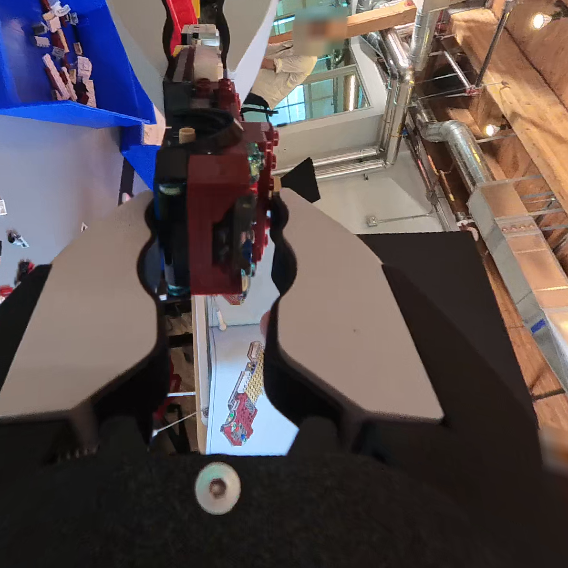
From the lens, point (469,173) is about 381.8cm away.
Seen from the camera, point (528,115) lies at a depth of 352.1cm.
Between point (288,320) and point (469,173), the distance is 424.0cm.
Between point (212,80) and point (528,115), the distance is 421.8cm.
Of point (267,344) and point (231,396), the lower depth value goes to point (267,344).
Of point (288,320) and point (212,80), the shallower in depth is point (288,320).
